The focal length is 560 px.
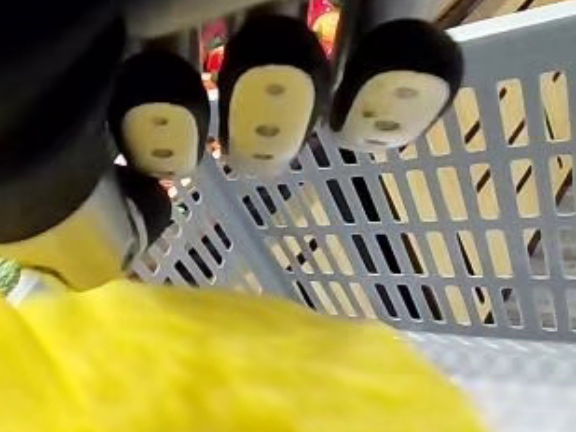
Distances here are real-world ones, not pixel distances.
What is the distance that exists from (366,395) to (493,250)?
0.195 metres

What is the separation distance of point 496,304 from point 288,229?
0.361 ft

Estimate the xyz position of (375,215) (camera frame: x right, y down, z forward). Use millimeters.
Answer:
(47, -1, 334)

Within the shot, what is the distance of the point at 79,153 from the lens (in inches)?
2.83

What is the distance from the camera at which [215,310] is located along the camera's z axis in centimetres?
13.4

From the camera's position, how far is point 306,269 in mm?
357

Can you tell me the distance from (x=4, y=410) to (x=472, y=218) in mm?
244

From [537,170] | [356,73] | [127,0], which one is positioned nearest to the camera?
[127,0]

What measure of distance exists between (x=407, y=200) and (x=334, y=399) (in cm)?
18.6

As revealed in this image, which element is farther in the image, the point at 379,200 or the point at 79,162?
the point at 379,200

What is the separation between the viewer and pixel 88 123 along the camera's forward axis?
2.74 inches

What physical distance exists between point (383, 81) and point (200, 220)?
23.0cm

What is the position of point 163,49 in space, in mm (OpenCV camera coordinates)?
(-19, -27, 87)

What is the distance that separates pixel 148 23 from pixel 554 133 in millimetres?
243

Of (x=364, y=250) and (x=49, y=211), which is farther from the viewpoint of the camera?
(x=364, y=250)

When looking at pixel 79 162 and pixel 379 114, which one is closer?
pixel 79 162

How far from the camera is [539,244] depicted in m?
0.303

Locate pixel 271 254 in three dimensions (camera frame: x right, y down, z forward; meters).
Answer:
(-0.010, 0.022, 0.344)

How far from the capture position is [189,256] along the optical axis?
306 mm

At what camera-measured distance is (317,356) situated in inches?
5.20

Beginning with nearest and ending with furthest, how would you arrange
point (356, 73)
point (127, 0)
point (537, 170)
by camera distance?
point (127, 0) < point (356, 73) < point (537, 170)

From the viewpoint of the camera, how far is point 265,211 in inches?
12.94

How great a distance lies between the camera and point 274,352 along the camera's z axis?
13.0 centimetres
